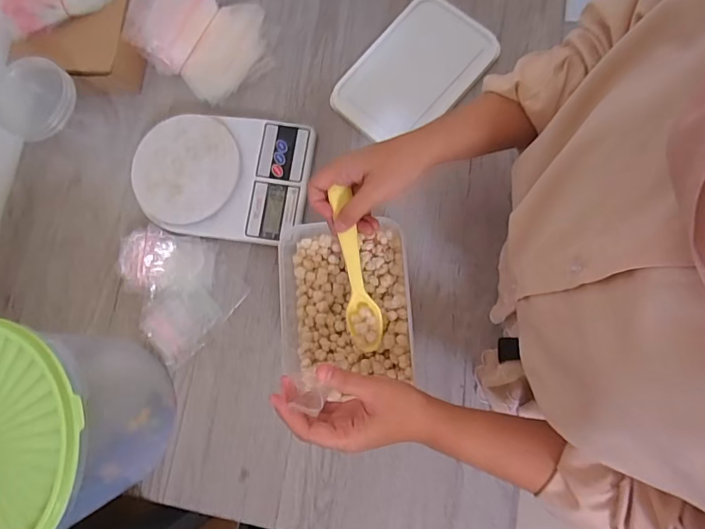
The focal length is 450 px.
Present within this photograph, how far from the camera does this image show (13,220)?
60.4 cm

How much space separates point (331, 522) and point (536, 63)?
0.485 meters

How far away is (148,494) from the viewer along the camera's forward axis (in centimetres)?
53.1

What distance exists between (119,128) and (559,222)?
59.1 cm

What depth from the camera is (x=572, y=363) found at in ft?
0.911

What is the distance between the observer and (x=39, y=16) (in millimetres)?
562

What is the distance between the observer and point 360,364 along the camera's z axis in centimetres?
45.9

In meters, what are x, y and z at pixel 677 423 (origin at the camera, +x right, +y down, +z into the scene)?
(0.156, 0.076, 0.217)

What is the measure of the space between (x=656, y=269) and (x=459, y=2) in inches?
18.33

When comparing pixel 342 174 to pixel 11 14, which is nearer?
pixel 342 174

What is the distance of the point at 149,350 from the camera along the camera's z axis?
21.68 inches

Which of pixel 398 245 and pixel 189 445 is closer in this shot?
pixel 398 245

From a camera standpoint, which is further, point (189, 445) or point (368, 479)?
point (189, 445)

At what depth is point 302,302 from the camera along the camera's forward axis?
48.2cm

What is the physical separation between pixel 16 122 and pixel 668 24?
63.1 centimetres

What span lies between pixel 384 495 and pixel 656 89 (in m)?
0.424

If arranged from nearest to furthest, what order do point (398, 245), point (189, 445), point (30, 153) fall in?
1. point (398, 245)
2. point (189, 445)
3. point (30, 153)

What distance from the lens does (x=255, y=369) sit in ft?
1.744

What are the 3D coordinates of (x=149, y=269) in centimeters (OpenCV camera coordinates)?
(-24.4, 0.6, 54.4)

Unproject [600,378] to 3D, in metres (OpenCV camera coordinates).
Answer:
(0.140, 0.064, 0.256)

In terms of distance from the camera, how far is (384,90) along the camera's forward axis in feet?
1.770

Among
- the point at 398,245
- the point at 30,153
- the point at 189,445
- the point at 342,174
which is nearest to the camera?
the point at 342,174

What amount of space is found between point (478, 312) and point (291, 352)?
208mm
